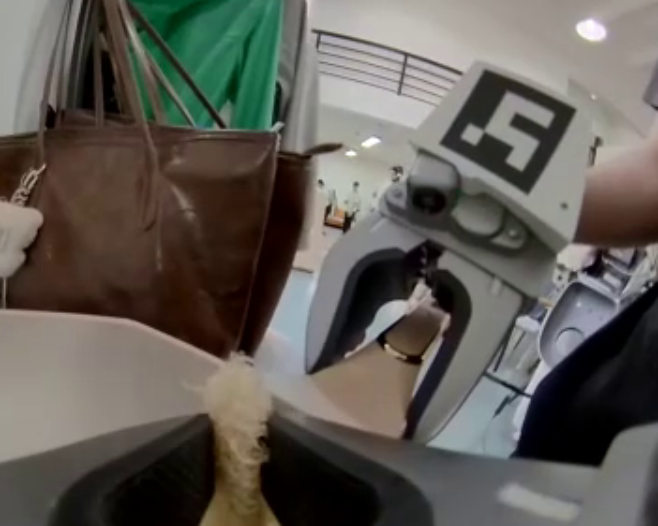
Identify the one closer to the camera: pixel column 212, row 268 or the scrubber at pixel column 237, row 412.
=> The scrubber at pixel column 237, row 412.
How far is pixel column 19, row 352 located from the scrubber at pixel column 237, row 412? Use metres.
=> About 0.130 m.
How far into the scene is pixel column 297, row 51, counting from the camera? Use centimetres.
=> About 48.1 cm.
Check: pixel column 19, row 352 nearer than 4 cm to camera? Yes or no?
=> No.
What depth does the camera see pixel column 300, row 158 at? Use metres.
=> About 0.269 m.
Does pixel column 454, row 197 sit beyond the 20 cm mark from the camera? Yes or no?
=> No.
